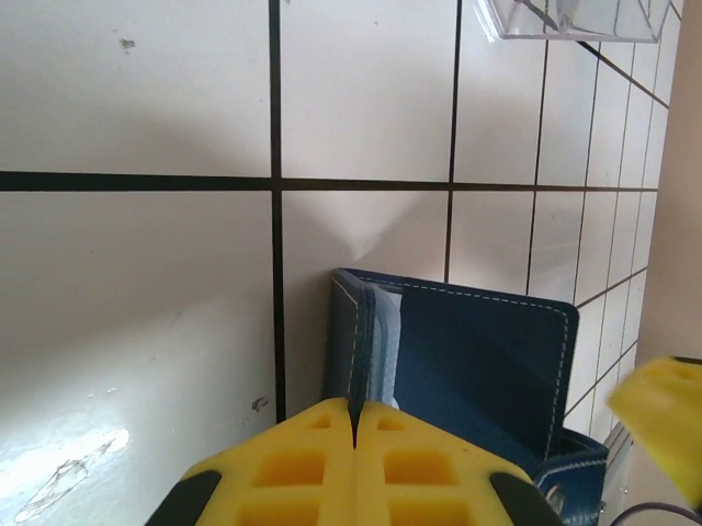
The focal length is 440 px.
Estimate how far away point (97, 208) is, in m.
0.10
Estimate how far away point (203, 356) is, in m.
0.12
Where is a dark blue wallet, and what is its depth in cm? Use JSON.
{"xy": [472, 361], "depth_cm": 14.4}
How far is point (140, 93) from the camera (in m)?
0.10
